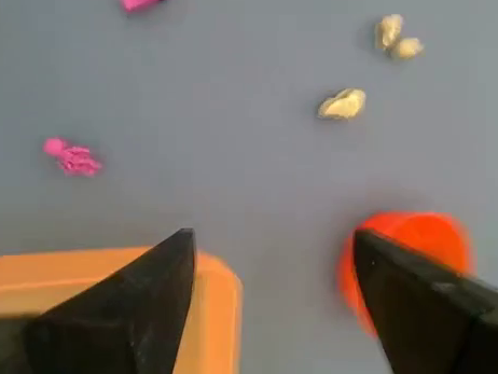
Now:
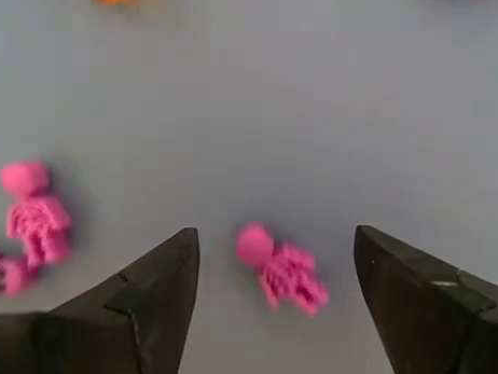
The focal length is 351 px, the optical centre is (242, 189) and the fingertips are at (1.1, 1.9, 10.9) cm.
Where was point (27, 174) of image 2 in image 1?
out of view
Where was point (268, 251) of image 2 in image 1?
[61, 148]
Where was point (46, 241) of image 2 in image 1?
out of view
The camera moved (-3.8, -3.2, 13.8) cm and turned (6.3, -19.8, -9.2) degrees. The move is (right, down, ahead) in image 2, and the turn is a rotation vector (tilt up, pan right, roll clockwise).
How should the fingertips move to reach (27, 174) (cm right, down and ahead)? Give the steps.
Match in image 1: out of view, so can't triangulate
Depth ≈ 11.1 cm
Right of the camera = (x - centre x) · depth / focal length = (27 - 242) · 11.1 / 351 = -6.8 cm
Down from the camera = (y - centre y) · depth / focal length = (174 - 189) · 11.1 / 351 = -0.5 cm
From the fingertips = (right, down, depth) - fingertips = (-6.8, -0.5, 11.1) - (1.1, 1.9, 10.9) = (-7.9, -2.4, 0.2) cm
If I closed now, would that point be between the fingertips? no
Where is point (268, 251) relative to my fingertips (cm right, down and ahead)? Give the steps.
Match in image 1: (61, 148)
Lens distortion: small
Without the rotation = (61, 148) rotated by (-6.3, 19.8, 9.2) degrees = (201, 173)
Shift in y = 173 - 251 = -78 px
Pixels from centre = 173 - 189 = -16 px
Depth = (focal length · move down - pixels from centre · move ahead) / shift = (351 · (-3.2) - (-16) · 13.8) / (-78) = (-1123.2 - (-220.8)) / (-78) = -902.4 / (-78) = 11.6 cm
Right of the camera = (x - centre x) · depth / focal length = (268 - 242) · 11.6 / 351 = 0.9 cm
Down from the camera = (y - centre y) · depth / focal length = (251 - 189) · 11.6 / 351 = 2.0 cm
From the fingertips = (right, down, depth) - fingertips = (0.9, 2.0, 11.6) - (1.1, 1.9, 10.9) = (-0.2, 0.1, 0.7) cm
If I closed now, would that point be between the fingertips? yes
